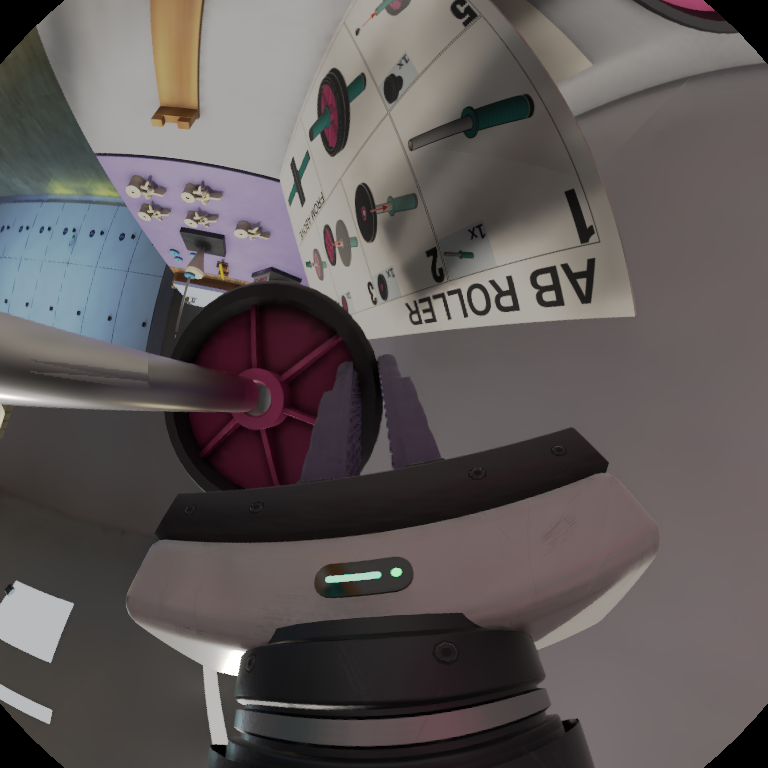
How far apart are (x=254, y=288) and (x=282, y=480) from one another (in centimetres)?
14.3

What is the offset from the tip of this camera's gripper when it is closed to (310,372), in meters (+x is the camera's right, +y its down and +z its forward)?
(-0.044, -0.002, 0.008)

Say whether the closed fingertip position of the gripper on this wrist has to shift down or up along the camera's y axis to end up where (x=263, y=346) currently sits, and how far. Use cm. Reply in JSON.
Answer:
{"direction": "up", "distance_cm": 2.2}

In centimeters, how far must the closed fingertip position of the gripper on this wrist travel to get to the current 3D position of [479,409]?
13.3

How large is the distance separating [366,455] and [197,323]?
0.158m

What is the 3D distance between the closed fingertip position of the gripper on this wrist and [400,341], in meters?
0.247

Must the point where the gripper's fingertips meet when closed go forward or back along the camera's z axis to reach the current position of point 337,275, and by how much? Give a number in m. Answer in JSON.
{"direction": "forward", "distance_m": 0.120}

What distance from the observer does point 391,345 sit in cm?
47.0

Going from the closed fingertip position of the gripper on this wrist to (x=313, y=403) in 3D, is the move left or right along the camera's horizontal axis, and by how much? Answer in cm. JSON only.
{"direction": "left", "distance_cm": 4.1}

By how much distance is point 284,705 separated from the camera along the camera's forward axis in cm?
2.3

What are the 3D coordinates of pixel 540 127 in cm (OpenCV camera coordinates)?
(6.6, -10.7, 8.1)

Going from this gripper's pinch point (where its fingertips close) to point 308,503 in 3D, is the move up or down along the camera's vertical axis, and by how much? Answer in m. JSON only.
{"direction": "down", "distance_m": 0.037}

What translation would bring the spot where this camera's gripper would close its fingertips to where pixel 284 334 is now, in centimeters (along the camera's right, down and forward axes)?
(-6.5, -3.1, 0.9)

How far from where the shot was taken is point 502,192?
116 mm

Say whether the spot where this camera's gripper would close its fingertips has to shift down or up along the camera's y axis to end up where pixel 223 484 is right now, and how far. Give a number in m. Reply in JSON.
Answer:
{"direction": "down", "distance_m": 0.082}

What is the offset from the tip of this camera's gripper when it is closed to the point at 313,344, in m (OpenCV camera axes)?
(-0.042, -0.022, 0.010)

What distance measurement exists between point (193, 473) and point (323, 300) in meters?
0.160

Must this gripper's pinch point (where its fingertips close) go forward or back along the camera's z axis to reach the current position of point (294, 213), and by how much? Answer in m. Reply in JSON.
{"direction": "forward", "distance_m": 0.179}

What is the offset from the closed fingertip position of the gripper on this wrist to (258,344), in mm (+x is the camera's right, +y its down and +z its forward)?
(-82, -22, 0)

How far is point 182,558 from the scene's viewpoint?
5.4 cm
